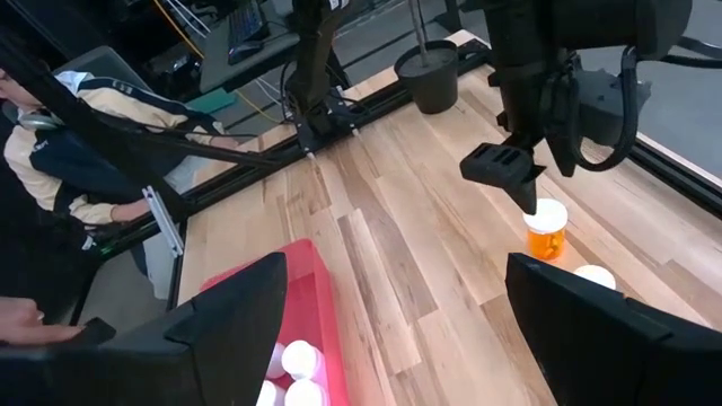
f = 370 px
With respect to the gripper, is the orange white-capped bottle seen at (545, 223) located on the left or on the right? right
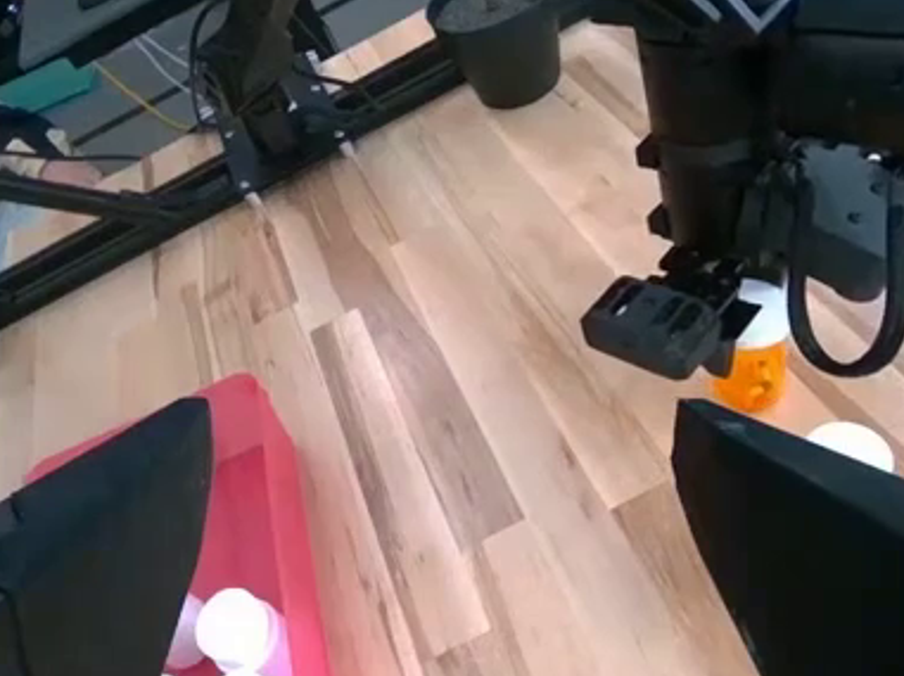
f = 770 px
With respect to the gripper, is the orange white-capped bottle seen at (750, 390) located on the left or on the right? right
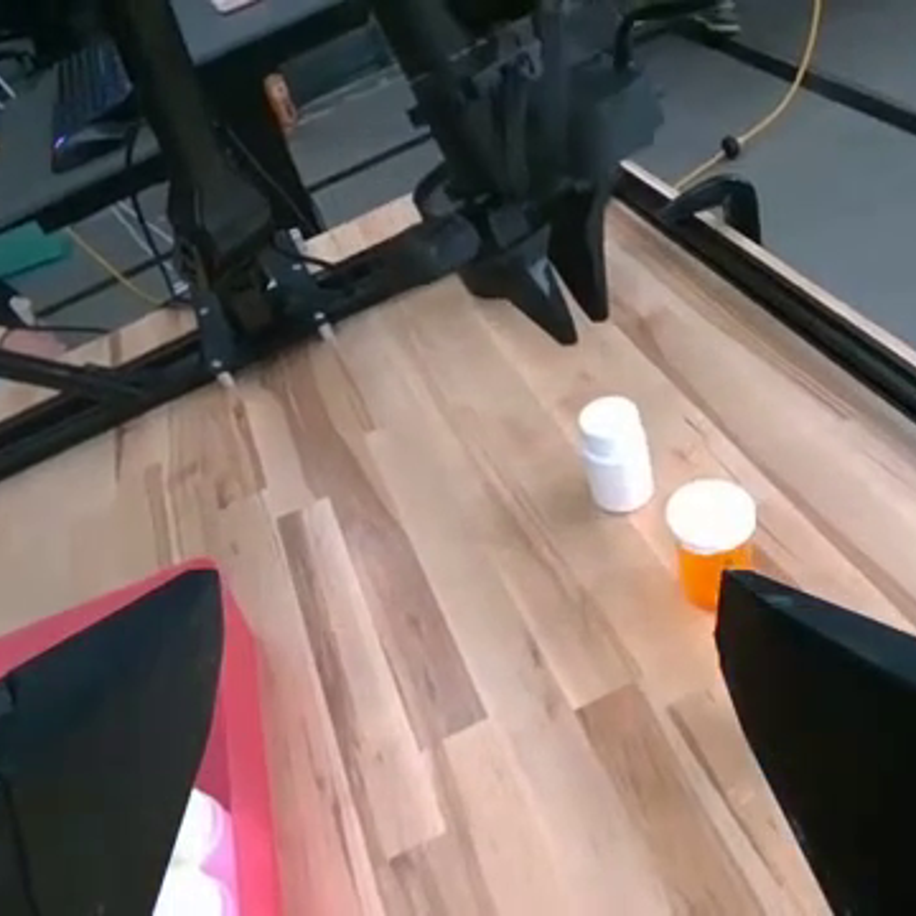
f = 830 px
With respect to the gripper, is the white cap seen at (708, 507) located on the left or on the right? right
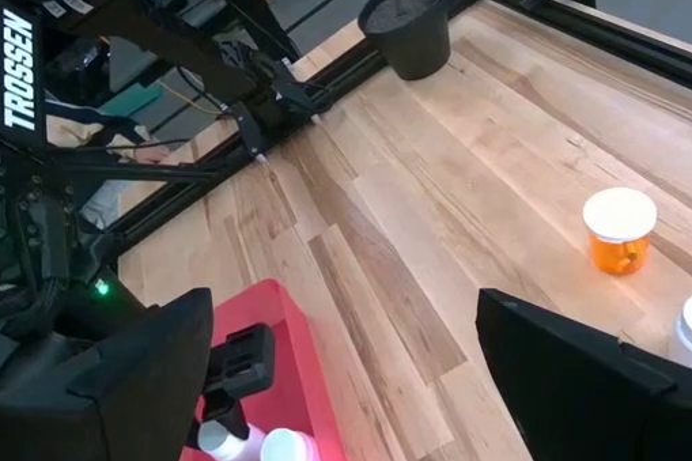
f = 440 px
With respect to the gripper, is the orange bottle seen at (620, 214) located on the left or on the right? right
